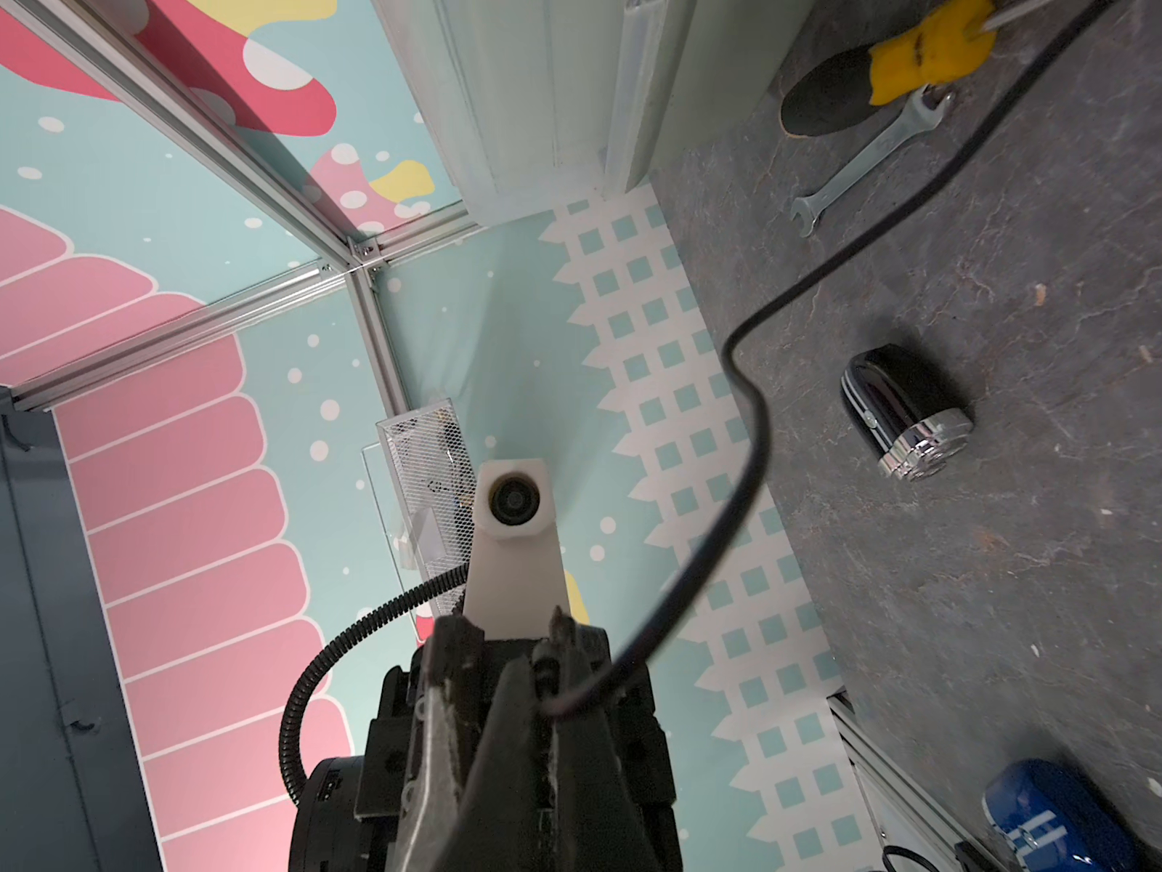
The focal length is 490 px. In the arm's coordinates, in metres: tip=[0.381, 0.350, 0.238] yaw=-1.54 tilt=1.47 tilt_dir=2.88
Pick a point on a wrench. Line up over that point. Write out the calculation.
Wrench: pixel (867, 163)
Going straight down, the gripper lands: right of the picture
Error right in the picture ≈ -0.085 m
Error up in the picture ≈ -0.195 m
Picture right, in the arm's axes = (cos(yaw), sin(yaw)) = (cos(-1.54), sin(-1.54)) = (0.031, -1.000)
Picture up, in the arm's axes = (-sin(yaw), cos(yaw)) = (1.000, 0.031)
Move = error right × picture right + error up × picture up = -0.085 × (0.031, -1.000) + (-0.195) × (1.000, 0.031) = (-0.198, 0.079) m
New position = tip + move = (0.381, 0.350) + (-0.198, 0.079) = (0.183, 0.429) m
Length of the move = √((-0.198)² + 0.079²) = 0.213 m
Already lined up (within 0.02 m)? 0.213 ≥ 0.02, so no
